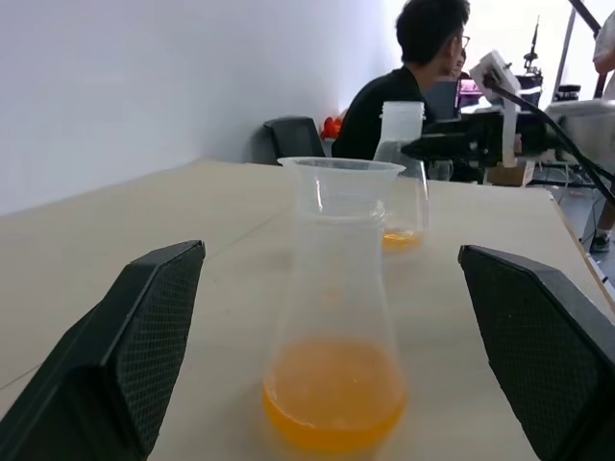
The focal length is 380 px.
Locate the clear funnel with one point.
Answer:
(341, 181)

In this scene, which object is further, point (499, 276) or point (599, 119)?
point (599, 119)

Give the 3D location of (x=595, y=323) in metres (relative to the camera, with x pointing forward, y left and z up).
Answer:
(0.062, -0.047, -0.015)

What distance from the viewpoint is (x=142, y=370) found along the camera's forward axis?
6.5 cm

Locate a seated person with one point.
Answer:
(408, 87)

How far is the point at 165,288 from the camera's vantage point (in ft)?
0.244

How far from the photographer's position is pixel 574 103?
1.098 feet

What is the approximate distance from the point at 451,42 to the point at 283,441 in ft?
3.545

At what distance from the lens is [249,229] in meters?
0.510

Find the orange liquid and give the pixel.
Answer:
(333,397)

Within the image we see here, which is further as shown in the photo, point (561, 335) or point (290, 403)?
point (290, 403)

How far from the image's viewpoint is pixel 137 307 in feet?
0.210

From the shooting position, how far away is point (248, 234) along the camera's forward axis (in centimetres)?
48.9

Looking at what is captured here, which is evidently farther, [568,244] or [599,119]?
[568,244]

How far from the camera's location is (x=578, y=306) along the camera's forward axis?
0.065 metres

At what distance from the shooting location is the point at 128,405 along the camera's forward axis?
0.060m

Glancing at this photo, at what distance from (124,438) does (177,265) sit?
33 millimetres

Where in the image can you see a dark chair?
(292, 138)

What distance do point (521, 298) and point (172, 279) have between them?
70 millimetres

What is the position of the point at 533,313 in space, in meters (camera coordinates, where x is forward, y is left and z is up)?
(0.070, -0.042, -0.015)
